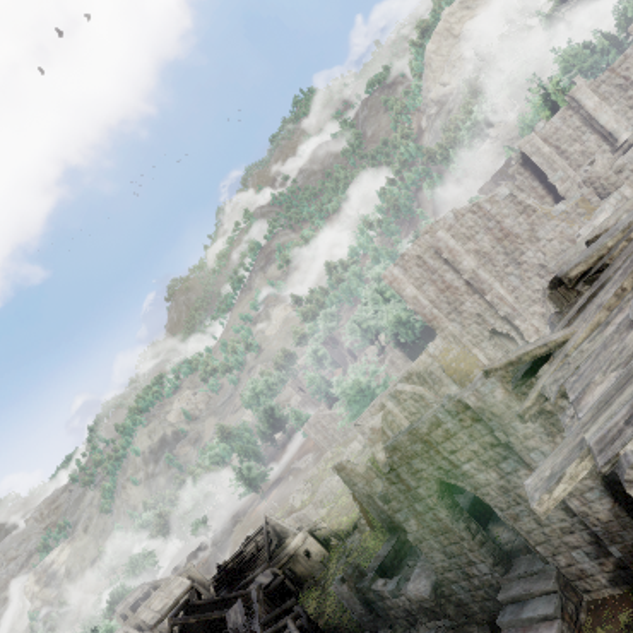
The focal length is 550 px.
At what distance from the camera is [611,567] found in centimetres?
1749

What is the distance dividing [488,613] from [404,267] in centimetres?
2414

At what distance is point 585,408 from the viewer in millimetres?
5082

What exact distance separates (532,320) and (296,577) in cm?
3066

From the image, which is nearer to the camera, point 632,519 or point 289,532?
point 632,519

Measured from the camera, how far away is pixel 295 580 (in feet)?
162

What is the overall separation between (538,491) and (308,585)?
4809 centimetres

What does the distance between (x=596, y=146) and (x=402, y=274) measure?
50.8 ft

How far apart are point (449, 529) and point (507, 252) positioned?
67.7 feet

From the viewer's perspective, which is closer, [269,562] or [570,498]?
[570,498]

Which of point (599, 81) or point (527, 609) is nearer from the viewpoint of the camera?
point (527, 609)

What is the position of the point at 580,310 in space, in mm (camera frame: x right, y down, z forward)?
(3291, -90, 7257)

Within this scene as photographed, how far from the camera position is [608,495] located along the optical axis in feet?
52.5

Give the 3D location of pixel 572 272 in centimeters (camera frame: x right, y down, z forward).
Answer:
(348, -62, 791)

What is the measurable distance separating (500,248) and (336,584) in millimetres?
22303

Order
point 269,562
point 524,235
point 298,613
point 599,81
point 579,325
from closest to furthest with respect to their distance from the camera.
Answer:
1. point 579,325
2. point 298,613
3. point 524,235
4. point 599,81
5. point 269,562

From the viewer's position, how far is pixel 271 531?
56.8 metres

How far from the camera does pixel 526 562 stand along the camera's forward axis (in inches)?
784

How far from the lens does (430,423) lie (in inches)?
746

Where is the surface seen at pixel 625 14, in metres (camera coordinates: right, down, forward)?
(42.74, -42.34, 79.57)

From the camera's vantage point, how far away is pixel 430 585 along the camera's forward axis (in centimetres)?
2238

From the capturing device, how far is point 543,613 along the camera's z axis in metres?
17.9

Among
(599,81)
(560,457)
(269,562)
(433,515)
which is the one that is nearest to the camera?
(560,457)
